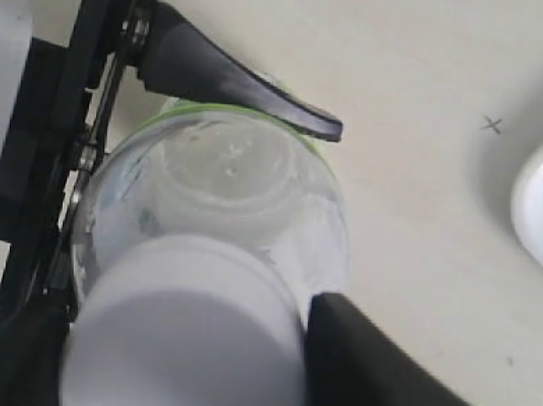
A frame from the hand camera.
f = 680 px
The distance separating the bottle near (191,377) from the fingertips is 17 millimeters.
